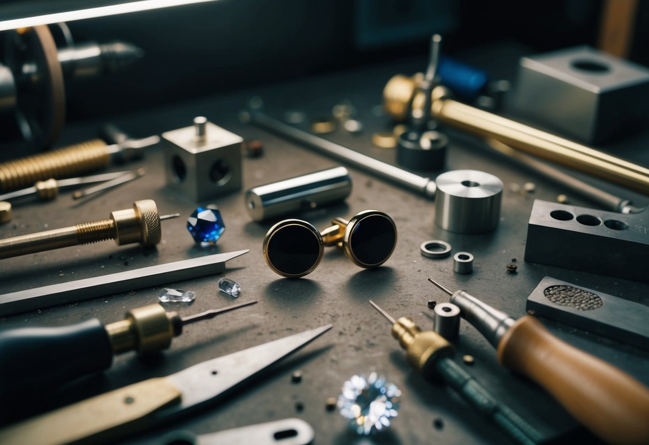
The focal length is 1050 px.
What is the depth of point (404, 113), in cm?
41.5
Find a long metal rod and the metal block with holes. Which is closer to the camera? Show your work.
Long metal rod: pixel (347, 155), depth ≈ 38.4 cm
Metal block with holes: pixel (203, 160), depth ≈ 34.8 cm
Comparison: 34.8 < 38.4
Closer to the camera: metal block with holes
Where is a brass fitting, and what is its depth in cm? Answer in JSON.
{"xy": [144, 330], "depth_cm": 27.0}
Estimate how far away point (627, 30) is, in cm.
47.0
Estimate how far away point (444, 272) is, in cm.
31.4
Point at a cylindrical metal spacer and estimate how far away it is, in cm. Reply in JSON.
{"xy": [298, 194], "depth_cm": 34.1}
